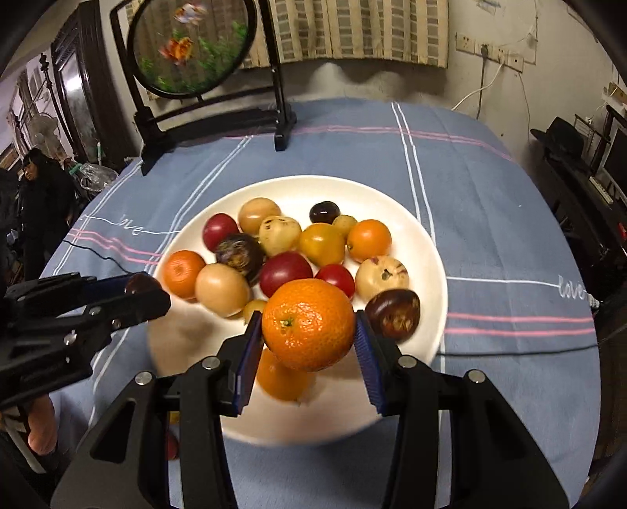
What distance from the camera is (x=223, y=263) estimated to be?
0.649 feet

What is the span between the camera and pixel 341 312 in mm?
101

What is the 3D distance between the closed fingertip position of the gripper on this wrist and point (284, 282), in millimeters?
50

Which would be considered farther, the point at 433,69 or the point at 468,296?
the point at 433,69

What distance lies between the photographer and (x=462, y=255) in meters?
0.20

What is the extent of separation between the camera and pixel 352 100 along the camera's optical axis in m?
0.49

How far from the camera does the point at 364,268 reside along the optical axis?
0.586ft

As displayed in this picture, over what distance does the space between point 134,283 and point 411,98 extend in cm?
110.9

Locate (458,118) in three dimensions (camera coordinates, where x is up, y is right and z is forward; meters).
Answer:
(0.302, 0.326, 0.393)

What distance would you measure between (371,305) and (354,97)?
1033 millimetres

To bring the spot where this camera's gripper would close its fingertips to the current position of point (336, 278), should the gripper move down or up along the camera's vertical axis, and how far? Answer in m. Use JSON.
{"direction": "up", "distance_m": 0.020}

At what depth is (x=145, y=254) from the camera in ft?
0.88

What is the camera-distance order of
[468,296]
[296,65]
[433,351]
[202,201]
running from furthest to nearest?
1. [296,65]
2. [202,201]
3. [468,296]
4. [433,351]

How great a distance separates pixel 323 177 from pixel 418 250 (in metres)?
0.13

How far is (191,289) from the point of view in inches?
7.58

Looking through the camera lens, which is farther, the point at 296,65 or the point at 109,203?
the point at 296,65

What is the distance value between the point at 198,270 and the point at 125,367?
0.14m

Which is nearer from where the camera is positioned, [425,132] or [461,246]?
[461,246]

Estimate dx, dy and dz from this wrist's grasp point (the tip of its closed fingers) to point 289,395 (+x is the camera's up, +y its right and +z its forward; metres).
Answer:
(-0.051, -0.014, 0.003)

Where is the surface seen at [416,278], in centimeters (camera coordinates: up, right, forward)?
(-1.8, 8.6, 18.1)

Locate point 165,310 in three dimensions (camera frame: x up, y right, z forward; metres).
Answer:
(-0.033, -0.087, 0.124)

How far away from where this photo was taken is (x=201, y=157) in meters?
0.41

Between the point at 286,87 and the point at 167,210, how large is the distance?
908 mm

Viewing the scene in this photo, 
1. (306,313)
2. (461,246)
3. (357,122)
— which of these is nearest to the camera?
(306,313)

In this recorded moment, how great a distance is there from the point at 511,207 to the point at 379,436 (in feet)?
0.97

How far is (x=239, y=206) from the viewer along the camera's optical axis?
0.26m

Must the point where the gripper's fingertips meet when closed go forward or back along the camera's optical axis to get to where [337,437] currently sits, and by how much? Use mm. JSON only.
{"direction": "back", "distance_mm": 21}
